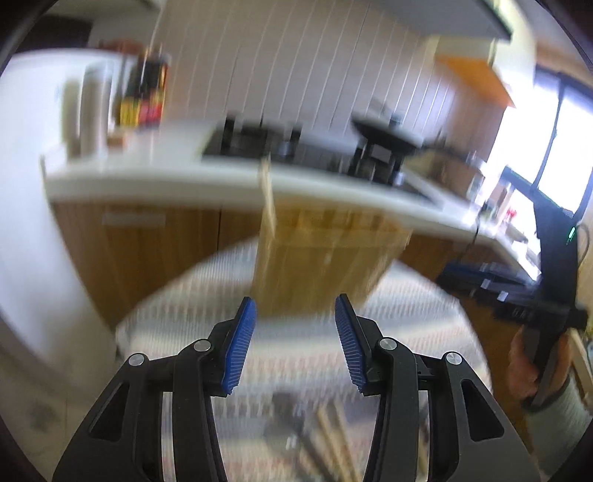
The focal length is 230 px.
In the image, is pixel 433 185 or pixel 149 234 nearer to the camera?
pixel 149 234

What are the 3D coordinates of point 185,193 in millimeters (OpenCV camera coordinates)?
(-181, -86, 336)

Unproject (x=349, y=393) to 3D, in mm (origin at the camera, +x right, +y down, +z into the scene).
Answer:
(66, 185, 236)

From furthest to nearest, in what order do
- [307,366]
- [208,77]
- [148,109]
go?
[208,77] > [148,109] > [307,366]

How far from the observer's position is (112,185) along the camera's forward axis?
0.928 feet

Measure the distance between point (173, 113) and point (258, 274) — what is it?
811 millimetres

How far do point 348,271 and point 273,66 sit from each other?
836 mm

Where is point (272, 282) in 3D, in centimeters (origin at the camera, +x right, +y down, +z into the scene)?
(-2.6, 3.9, 24.5)

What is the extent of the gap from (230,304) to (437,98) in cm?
133.4

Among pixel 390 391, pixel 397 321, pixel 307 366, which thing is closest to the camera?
pixel 390 391

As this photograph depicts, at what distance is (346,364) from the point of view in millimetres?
269

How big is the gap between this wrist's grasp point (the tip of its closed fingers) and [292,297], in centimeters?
14.4

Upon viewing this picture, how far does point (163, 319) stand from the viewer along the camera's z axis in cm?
25.0

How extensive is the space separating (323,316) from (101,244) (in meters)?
0.461

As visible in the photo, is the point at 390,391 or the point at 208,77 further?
the point at 208,77

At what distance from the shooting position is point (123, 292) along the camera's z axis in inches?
17.58

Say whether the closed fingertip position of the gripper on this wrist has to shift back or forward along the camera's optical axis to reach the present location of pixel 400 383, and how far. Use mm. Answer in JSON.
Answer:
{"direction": "back", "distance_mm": 74}

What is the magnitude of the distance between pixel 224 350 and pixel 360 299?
0.287 m

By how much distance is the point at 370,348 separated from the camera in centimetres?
7.7

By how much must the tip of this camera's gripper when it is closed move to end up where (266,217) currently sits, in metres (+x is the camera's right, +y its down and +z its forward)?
(-0.031, -0.064, 0.103)

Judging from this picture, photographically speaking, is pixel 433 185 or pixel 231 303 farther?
pixel 433 185

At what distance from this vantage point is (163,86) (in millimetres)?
539

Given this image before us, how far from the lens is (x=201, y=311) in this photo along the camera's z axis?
0.912ft

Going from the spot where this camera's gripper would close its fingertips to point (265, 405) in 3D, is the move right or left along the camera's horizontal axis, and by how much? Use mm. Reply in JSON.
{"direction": "left", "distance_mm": 34}

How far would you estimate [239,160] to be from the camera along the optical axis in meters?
0.434

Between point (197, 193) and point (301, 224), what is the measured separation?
0.185 m

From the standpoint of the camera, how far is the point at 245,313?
0.332ft
